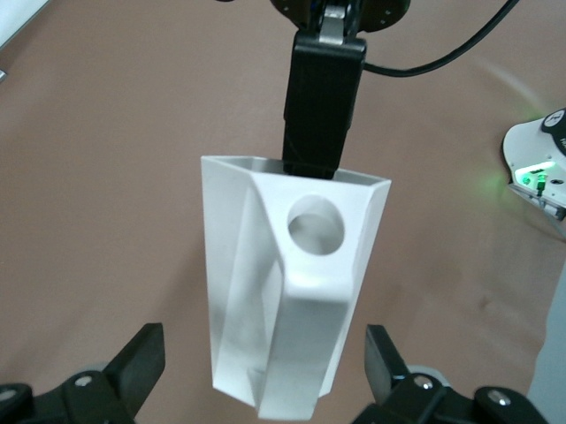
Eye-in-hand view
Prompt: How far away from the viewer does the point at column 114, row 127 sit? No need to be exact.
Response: Around 0.61 m

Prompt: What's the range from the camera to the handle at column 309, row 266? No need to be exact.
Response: Around 0.13 m

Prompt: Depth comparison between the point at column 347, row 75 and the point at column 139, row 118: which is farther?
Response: The point at column 139, row 118

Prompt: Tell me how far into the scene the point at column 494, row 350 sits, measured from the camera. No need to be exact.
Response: Around 0.70 m

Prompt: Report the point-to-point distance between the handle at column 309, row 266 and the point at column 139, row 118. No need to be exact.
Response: Around 0.60 m

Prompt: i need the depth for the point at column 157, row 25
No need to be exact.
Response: Around 0.66 m

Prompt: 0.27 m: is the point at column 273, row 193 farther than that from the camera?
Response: No

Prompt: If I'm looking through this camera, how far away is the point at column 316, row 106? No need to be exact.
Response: Around 0.20 m

